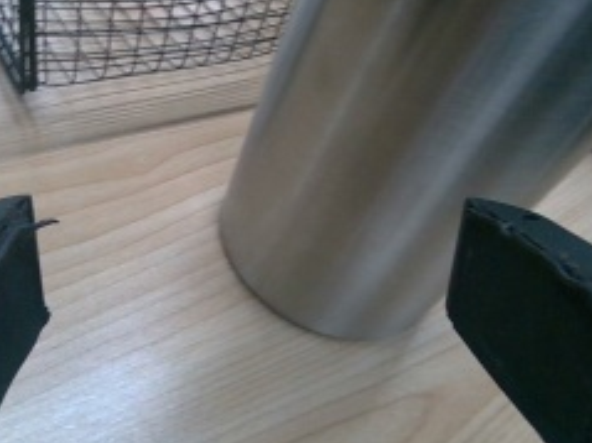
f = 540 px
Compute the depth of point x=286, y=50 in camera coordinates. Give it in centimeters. 14.9 centimeters.
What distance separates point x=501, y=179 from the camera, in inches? 5.4 inches.
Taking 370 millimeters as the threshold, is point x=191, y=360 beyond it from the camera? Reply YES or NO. NO.
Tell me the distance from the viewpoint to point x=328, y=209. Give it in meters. 0.150 meters.
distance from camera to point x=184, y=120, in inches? 9.3 inches.
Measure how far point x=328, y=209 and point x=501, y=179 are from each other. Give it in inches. 1.7 inches.
